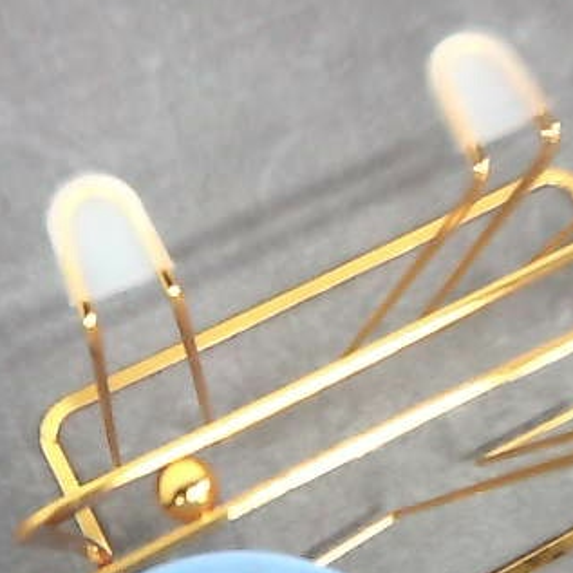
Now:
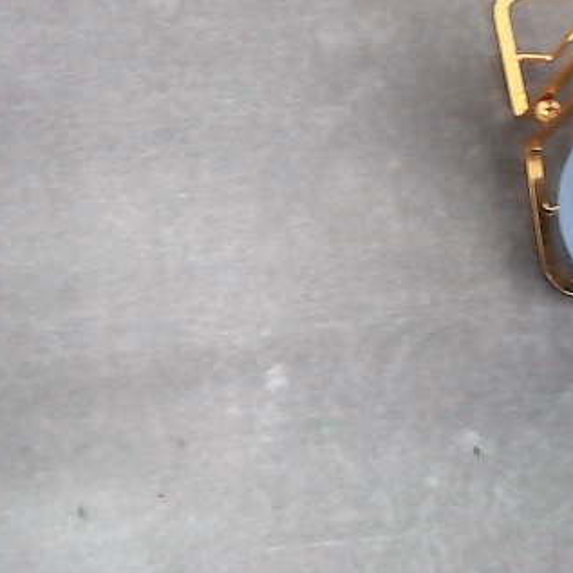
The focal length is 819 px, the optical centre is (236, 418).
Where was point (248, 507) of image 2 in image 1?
out of view
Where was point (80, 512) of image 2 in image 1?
out of view
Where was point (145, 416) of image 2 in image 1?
out of view
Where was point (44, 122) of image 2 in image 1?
out of view
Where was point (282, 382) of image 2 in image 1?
out of view
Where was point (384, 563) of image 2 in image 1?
out of view
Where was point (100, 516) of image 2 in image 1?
out of view
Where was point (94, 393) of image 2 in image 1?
out of view
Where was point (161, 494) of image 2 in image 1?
out of view
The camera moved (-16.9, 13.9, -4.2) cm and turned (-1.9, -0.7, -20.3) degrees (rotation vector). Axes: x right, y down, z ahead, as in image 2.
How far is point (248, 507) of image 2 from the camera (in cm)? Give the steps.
Same point in image 1: out of view, so can't triangulate
Estimated depth ≈ 29.4 cm
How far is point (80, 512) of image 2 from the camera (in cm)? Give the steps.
Same point in image 1: out of view, so can't triangulate
Estimated depth ≈ 28.7 cm
